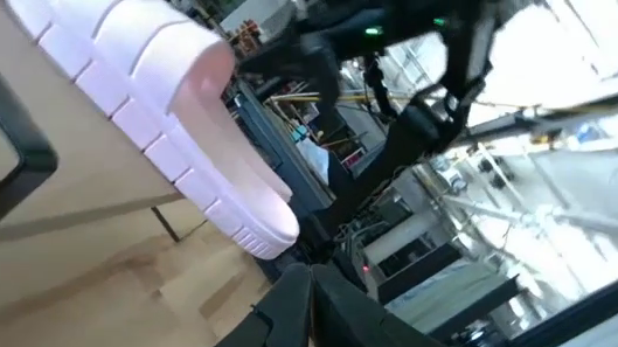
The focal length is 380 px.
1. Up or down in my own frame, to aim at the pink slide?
up
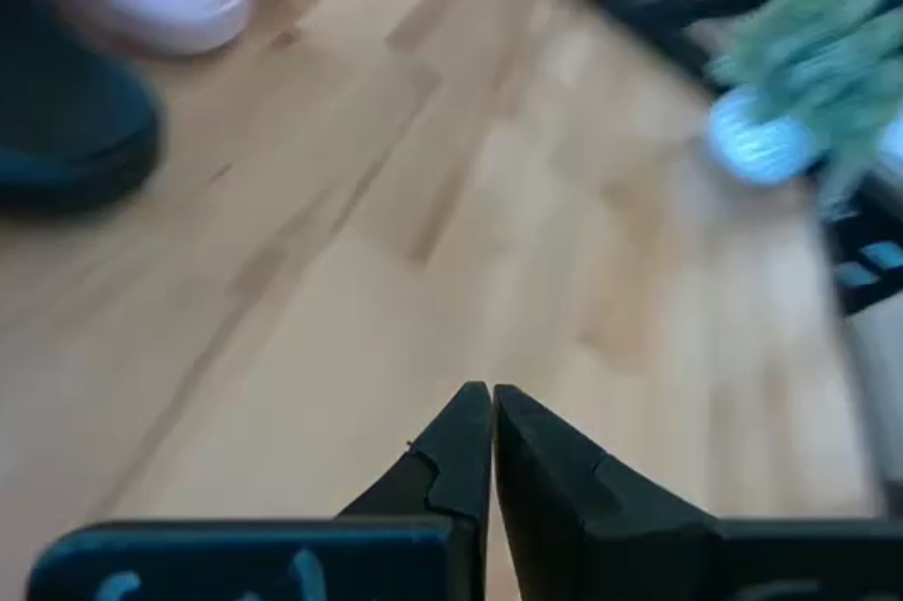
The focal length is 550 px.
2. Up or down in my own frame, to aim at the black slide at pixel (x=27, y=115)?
up
